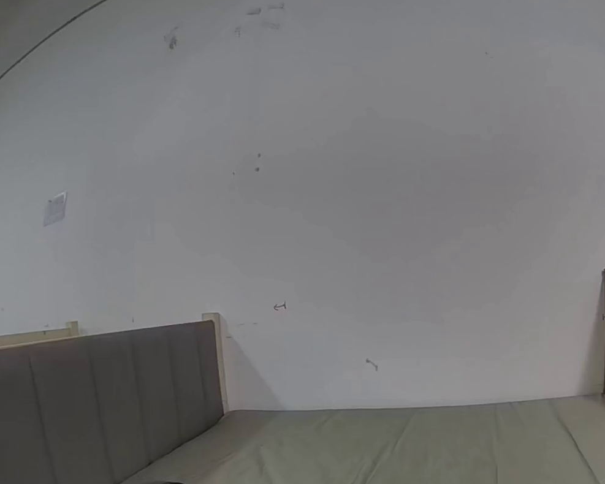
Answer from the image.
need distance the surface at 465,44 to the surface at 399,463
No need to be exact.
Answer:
Around 160 cm
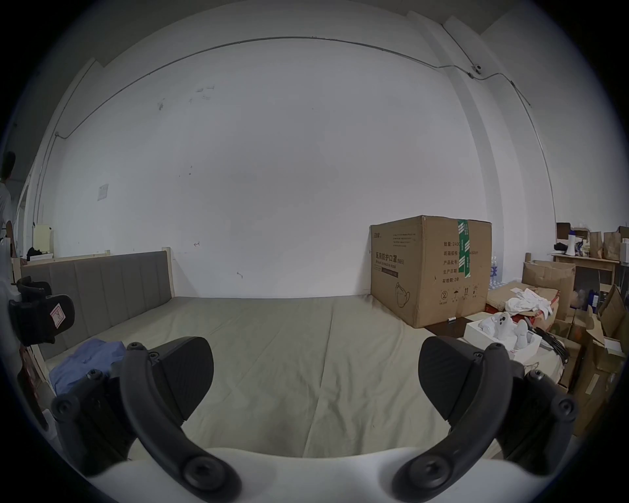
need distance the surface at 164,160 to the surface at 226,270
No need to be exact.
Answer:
Around 112 cm
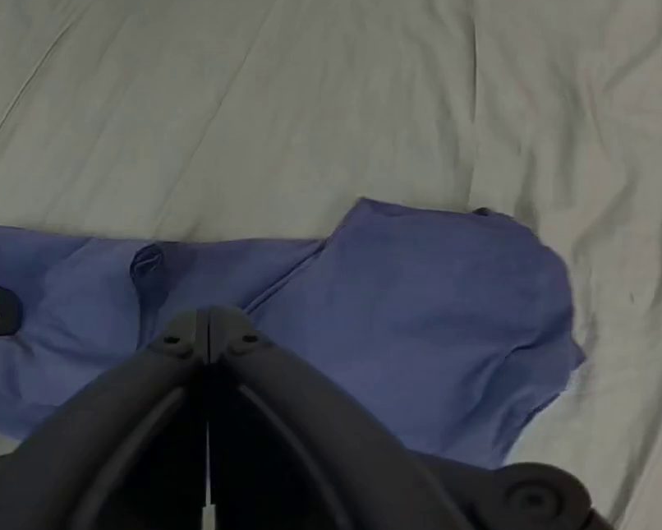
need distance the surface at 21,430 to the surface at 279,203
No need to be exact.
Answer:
Around 25 cm
